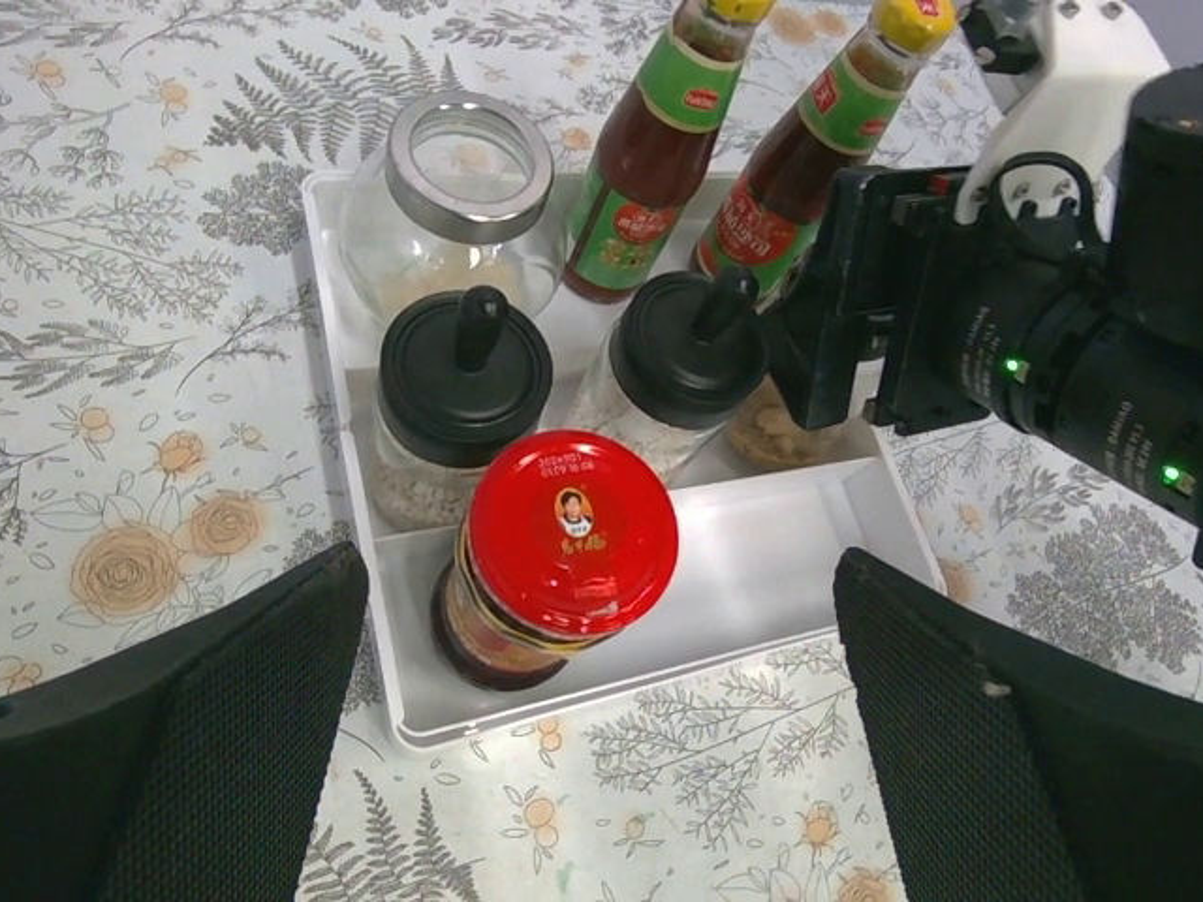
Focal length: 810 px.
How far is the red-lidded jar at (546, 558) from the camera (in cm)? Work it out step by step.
Physical size ~ 6.1 cm
Edge pixels: (487, 469), (602, 641)
Size in pixels = sqrt((602 - 487)**2 + (641 - 469)**2) = 207 px
Depth = focal length * physical size / size in pixels = 810 * 6.1 / 207 = 23.9 cm
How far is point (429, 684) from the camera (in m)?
0.346
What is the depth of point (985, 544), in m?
0.469
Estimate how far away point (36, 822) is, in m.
0.063
